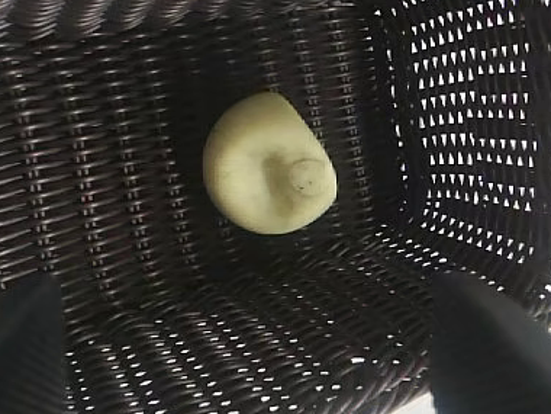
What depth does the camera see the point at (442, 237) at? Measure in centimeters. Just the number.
36.9

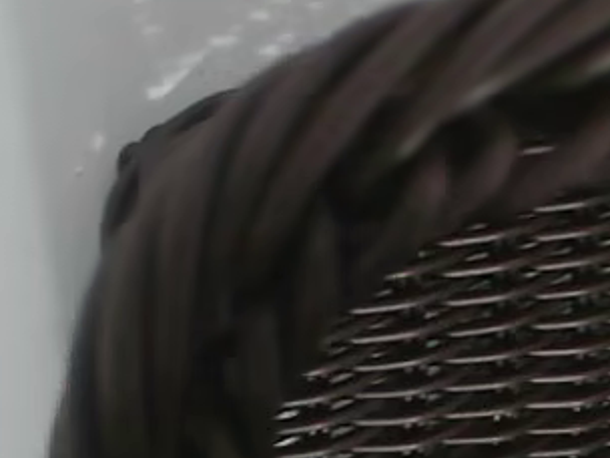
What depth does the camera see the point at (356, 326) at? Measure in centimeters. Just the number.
19.4

